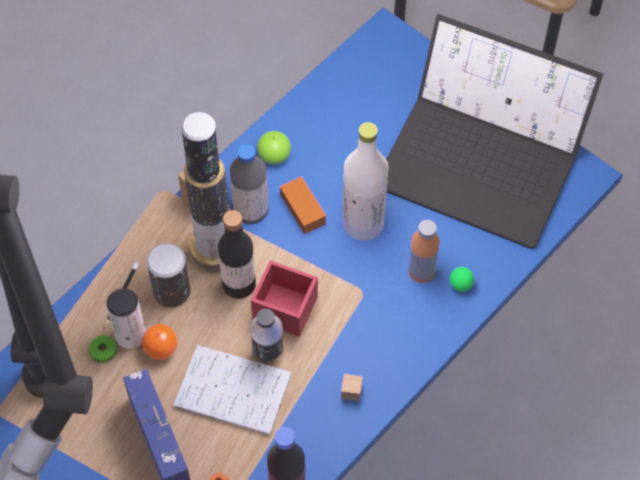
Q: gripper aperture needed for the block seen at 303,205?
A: 0.05 m
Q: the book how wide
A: 0.12 m
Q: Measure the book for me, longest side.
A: 0.17 m
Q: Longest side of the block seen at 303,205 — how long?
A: 0.10 m
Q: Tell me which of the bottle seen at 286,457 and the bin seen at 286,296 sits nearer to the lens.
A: the bottle
